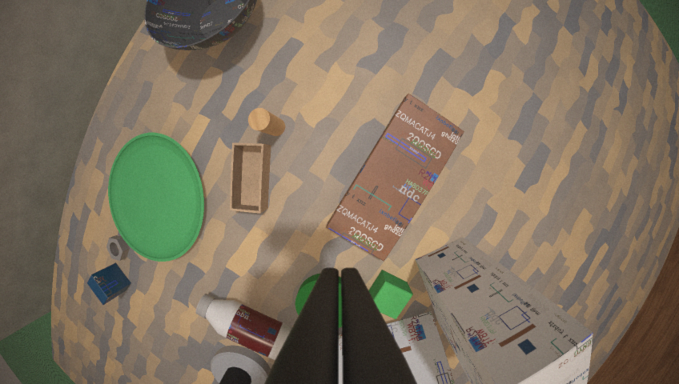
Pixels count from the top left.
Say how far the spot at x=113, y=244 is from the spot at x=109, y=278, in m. 0.052
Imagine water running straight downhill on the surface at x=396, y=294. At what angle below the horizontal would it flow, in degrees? 0
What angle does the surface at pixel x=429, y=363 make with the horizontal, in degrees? 54
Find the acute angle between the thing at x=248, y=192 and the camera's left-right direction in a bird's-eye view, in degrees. 86
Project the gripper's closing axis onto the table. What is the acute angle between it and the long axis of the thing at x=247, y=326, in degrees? 24
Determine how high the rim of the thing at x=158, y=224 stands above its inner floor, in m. 0.010
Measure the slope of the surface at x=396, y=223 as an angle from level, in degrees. 0
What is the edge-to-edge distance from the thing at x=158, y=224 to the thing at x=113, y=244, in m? 0.008
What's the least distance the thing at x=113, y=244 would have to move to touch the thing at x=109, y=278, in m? 0.016
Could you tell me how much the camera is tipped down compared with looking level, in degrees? 83
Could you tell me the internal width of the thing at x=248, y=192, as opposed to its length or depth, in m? 0.031
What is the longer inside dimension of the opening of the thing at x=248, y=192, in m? 0.067
